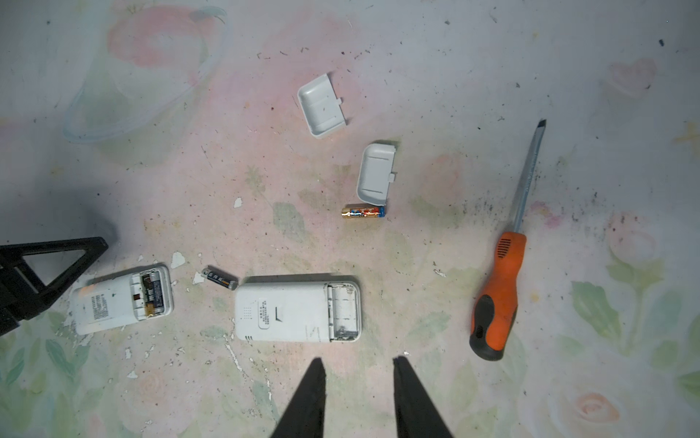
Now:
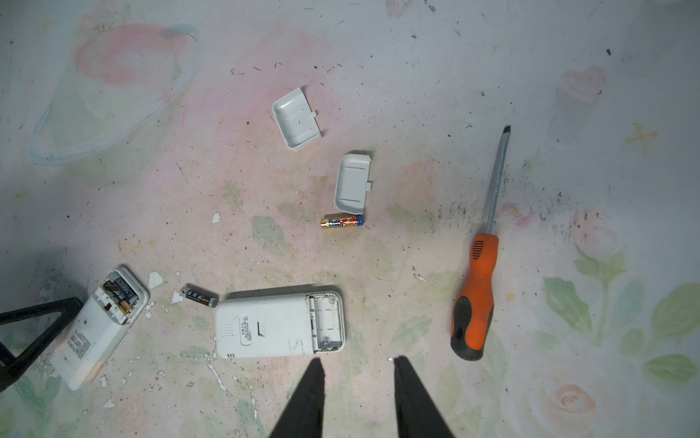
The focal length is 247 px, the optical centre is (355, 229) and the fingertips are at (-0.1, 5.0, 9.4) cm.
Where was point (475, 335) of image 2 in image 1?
[496, 334]
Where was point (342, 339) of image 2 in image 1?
[358, 330]
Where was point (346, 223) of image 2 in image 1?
[368, 214]
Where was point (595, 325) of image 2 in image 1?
[625, 333]
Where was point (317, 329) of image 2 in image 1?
[333, 317]
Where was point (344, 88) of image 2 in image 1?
[371, 75]
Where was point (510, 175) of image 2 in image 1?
[542, 172]
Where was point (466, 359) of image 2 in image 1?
[484, 358]
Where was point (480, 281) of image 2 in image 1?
[504, 281]
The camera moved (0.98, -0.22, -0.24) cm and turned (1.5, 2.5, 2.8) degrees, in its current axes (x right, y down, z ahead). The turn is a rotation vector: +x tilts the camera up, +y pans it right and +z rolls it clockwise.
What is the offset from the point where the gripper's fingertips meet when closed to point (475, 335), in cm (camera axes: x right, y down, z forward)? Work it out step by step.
Match in image 1: (496, 334)
Lens distortion: small
With the camera's turn undone = (496, 334) rotated by (-1.5, -2.5, -2.8) degrees = (488, 332)
Parallax in x = 488 − 475 = 13 px
Pixels from centre = 488 − 355 = 133 px
Depth = (focal length × move right − pixels from centre × move ahead) ÷ parallax = (247 × 0.98 − 133 × (-0.24)) ÷ 13 = (242.06 − (-31.92)) ÷ 13 = 273.98 ÷ 13 = 21.1 cm
Right of the camera ≈ 10.1 cm
Down from the camera ≈ 8.4 cm
From the fingertips = (right, down, depth) − fingertips = (10.1, 8.4, 21.1) − (-0.1, 5.0, 9.4) = (10.2, 3.4, 11.7) cm
Between the fingers? no
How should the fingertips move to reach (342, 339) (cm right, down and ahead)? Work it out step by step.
Match in image 1: (358, 330)
Lens distortion: small, but non-square pixels can throw off triangulation
Depth by eye ≈ 24.1 cm
Right of the camera ≈ -1.3 cm
Down from the camera ≈ 10.0 cm
From the fingertips = (right, down, depth) − fingertips = (-1.3, 10.0, 24.1) − (-0.1, 5.0, 9.4) = (-1.2, 5.0, 14.7) cm
Between the fingers? no
